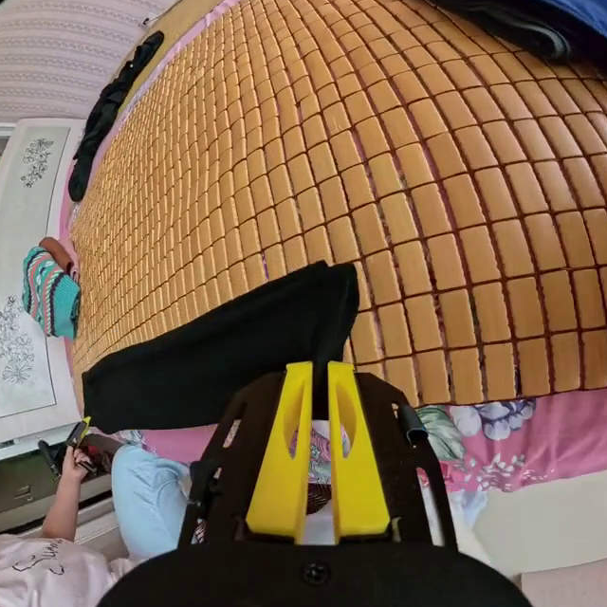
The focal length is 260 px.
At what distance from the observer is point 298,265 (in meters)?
0.212

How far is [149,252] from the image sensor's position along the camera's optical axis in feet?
1.238

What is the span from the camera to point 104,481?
1849 millimetres

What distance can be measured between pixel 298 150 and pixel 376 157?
73mm

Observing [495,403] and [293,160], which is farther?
[293,160]

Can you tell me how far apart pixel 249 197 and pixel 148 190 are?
278 mm

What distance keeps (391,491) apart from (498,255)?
145 millimetres

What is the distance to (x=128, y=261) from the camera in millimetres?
428

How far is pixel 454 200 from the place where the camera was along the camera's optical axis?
148 millimetres

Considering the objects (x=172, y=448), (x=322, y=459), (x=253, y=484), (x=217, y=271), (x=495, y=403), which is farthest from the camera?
(x=172, y=448)

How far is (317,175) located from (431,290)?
0.412 feet

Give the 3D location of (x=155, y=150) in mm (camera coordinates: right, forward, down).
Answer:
(-254, 395, -278)

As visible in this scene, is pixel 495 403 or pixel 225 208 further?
pixel 225 208

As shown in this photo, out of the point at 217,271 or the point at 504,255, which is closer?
the point at 504,255

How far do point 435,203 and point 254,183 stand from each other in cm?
16.3

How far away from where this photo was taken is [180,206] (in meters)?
0.326

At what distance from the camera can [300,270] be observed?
0.205m

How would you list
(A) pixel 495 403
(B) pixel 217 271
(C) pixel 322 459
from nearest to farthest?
(A) pixel 495 403
(C) pixel 322 459
(B) pixel 217 271

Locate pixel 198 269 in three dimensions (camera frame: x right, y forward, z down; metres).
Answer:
(-0.117, 0.289, -0.041)

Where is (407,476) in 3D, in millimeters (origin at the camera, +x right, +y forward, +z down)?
(29, 58, 46)

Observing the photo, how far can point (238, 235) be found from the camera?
252 millimetres

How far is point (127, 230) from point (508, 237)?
553 millimetres

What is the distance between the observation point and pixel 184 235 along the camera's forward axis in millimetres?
312
